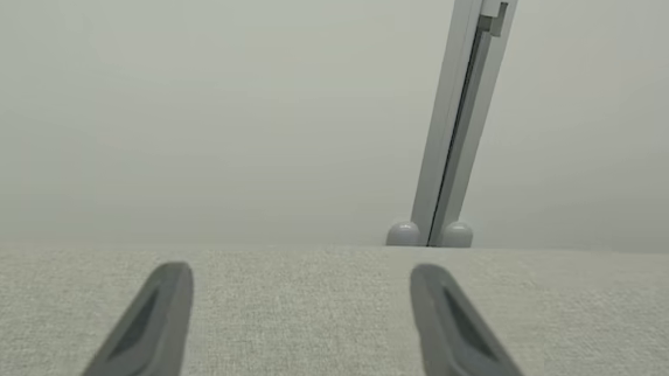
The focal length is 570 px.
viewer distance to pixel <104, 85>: 23.8 inches
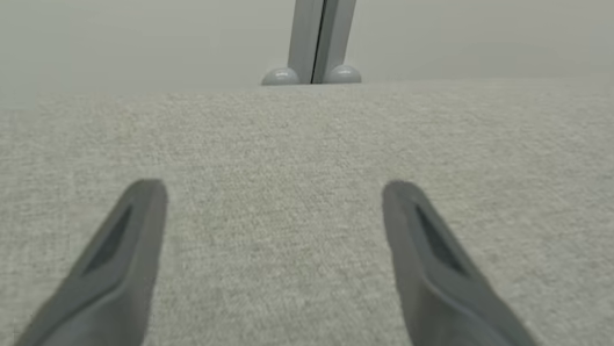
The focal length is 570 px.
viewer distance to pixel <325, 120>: 9.2 inches
